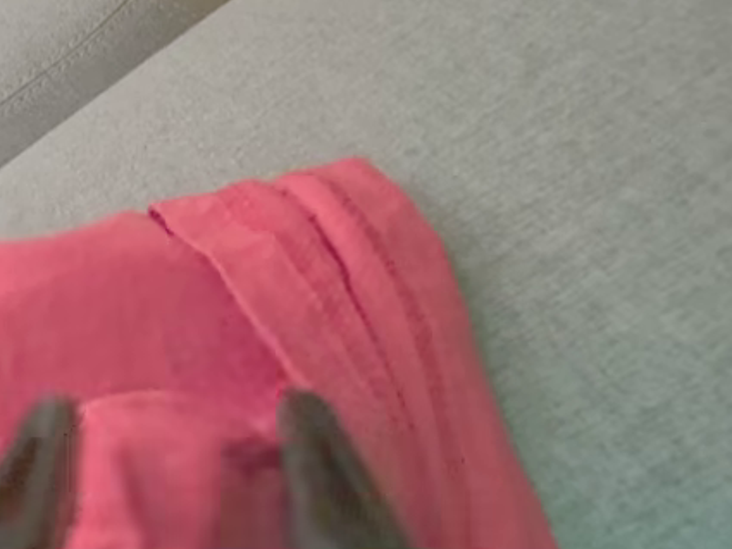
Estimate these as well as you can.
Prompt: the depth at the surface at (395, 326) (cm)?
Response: 14 centimetres

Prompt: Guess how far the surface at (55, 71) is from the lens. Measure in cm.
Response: 47 centimetres

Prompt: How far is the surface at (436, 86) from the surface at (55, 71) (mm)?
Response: 324 millimetres

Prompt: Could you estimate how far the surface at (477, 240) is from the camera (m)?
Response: 0.18 metres

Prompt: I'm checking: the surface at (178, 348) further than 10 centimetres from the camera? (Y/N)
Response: Y

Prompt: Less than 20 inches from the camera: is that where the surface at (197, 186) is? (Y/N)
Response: Y

